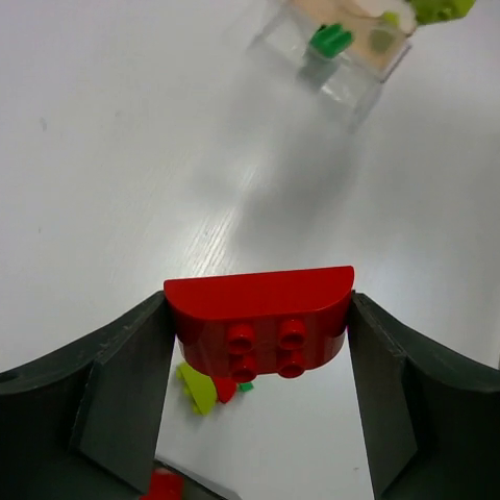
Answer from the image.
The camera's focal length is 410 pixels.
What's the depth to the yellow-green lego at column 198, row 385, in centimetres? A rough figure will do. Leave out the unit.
34

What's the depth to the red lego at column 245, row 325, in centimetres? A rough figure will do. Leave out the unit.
12

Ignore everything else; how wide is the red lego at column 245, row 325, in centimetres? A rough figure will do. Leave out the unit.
3

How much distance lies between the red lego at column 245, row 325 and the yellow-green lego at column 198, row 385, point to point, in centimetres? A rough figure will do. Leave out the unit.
24

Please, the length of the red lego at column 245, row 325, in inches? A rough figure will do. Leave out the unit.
2

